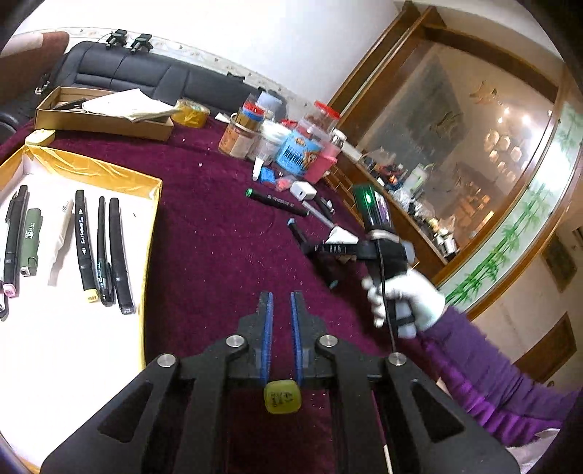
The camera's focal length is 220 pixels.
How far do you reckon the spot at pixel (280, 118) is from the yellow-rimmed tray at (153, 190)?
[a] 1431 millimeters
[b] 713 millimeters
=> a
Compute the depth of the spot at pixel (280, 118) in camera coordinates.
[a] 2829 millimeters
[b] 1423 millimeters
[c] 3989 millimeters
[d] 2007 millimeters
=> b
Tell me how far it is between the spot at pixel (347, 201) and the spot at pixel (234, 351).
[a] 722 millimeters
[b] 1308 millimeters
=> b
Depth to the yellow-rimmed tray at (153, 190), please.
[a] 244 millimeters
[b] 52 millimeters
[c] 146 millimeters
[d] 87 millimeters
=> a
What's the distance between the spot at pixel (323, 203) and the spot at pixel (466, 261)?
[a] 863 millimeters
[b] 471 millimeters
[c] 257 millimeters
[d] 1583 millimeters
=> a
